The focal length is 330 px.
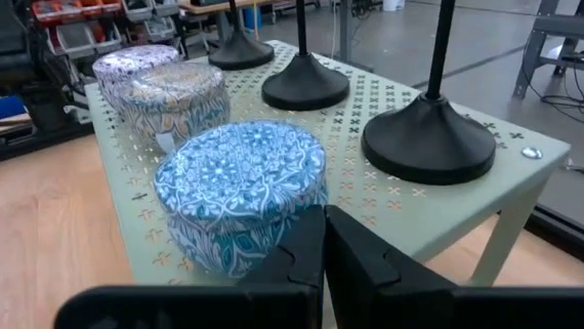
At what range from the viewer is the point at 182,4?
201.0 cm

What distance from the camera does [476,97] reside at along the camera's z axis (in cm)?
242.2

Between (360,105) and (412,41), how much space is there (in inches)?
149.94

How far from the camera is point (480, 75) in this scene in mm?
2748

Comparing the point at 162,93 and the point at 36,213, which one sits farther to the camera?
the point at 36,213

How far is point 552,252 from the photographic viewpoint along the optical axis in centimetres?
28.2

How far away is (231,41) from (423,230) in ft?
0.883

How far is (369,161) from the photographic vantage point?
0.574 ft

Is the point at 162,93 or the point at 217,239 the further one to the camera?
the point at 162,93

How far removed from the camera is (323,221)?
0.300 feet

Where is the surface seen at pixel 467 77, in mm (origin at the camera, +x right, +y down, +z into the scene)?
(1445, -716, 2728)

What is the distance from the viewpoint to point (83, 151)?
485mm

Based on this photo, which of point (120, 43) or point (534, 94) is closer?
point (120, 43)

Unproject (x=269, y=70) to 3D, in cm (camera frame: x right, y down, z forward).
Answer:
(-2.0, -8.7, 30.7)

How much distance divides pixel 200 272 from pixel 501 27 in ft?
15.480

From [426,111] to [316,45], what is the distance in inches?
142.11

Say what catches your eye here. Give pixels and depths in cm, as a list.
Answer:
- blue tin (241, 195): 9.9 cm

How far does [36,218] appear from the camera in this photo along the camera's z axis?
0.368 metres
